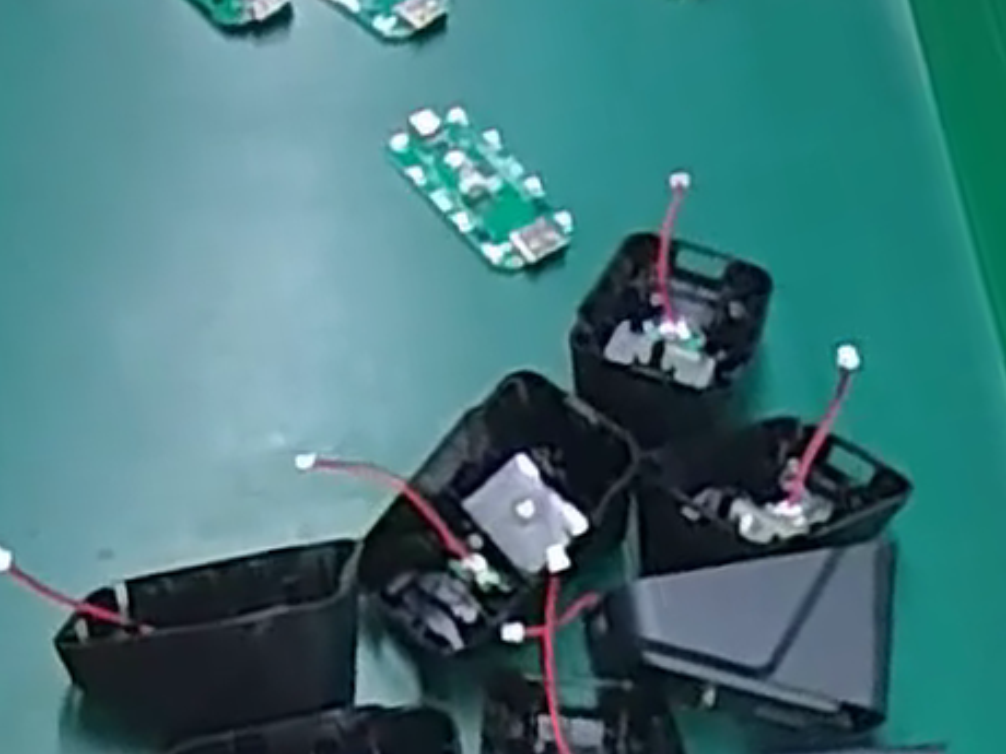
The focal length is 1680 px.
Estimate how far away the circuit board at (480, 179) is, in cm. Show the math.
Edge pixels: (412, 112), (551, 264)
Actual size ≈ 6.1 cm
Size in the image = √((551 − 412)² + (264 − 112)²) = 206 px
Distance from the camera = focal length × actual size / size in the image = 1680 × 6.1 / 206 = 49.7 cm
